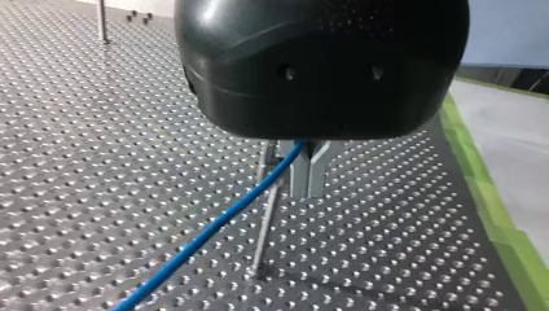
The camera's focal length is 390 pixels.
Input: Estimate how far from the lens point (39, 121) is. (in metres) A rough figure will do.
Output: About 0.45 metres.
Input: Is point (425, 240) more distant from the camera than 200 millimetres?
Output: Yes.
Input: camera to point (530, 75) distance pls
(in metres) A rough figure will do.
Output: About 1.19 metres.
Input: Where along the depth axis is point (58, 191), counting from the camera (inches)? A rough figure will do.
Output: About 15 inches.
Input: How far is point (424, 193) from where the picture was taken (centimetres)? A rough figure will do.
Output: About 47 centimetres.
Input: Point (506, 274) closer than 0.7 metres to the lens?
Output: Yes.
